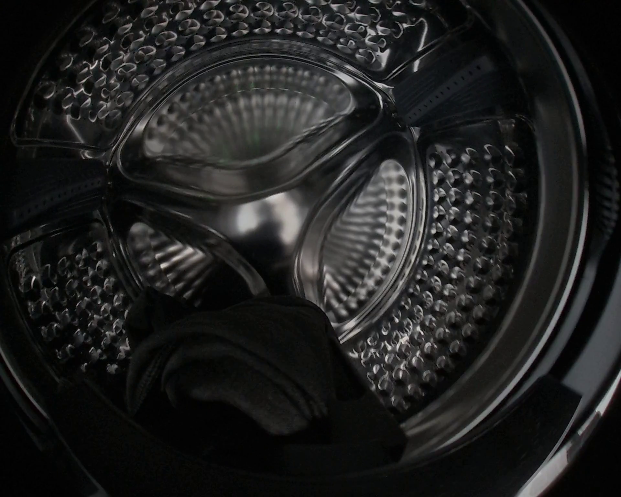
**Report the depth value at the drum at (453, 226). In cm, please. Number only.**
20.3

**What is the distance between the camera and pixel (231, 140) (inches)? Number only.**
6.7

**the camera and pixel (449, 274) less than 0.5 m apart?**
Yes

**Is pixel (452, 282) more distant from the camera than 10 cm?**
Yes

